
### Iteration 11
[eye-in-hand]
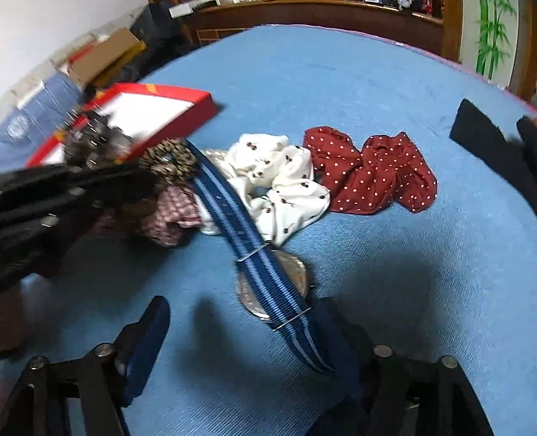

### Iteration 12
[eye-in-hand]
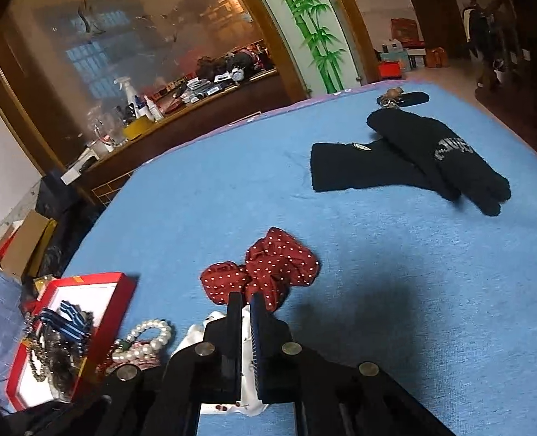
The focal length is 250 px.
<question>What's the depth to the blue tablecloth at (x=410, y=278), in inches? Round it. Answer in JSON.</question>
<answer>{"estimate_in": 7}</answer>
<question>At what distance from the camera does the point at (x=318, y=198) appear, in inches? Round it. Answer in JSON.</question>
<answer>{"estimate_in": 11}</answer>
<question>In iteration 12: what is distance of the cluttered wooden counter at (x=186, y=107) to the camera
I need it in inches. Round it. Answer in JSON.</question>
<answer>{"estimate_in": 29}</answer>
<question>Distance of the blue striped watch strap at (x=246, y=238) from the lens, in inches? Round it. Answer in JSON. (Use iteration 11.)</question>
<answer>{"estimate_in": 5}</answer>
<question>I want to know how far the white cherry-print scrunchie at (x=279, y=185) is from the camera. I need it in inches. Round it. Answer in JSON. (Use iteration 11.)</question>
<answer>{"estimate_in": 6}</answer>
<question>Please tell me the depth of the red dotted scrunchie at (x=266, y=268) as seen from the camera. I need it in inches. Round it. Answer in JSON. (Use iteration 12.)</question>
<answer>{"estimate_in": 8}</answer>
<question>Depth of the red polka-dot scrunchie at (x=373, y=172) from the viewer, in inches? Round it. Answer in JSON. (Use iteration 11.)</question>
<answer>{"estimate_in": 6}</answer>
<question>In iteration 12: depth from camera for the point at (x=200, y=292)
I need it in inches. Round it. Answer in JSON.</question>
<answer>{"estimate_in": 10}</answer>
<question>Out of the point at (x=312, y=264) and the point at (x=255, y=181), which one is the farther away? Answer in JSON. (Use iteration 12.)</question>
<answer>{"estimate": "point at (x=255, y=181)"}</answer>
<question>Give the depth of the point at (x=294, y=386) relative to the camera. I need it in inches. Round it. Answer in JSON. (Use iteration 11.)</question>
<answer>{"estimate_in": 4}</answer>
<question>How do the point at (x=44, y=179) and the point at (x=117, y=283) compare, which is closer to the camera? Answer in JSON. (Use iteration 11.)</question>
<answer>{"estimate": "point at (x=44, y=179)"}</answer>
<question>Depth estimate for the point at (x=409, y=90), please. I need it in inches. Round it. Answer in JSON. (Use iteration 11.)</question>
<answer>{"estimate_in": 11}</answer>
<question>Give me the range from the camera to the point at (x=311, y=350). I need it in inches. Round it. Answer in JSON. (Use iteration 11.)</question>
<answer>{"estimate_in": 4}</answer>
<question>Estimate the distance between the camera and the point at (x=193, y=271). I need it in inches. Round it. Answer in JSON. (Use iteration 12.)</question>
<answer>{"estimate_in": 11}</answer>
